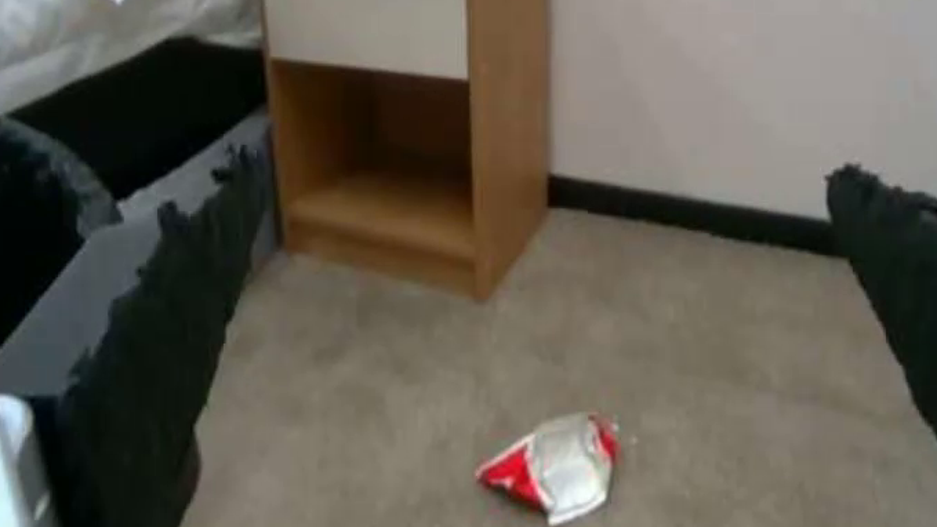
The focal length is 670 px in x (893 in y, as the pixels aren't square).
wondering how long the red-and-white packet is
133 millimetres
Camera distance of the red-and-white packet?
753 millimetres
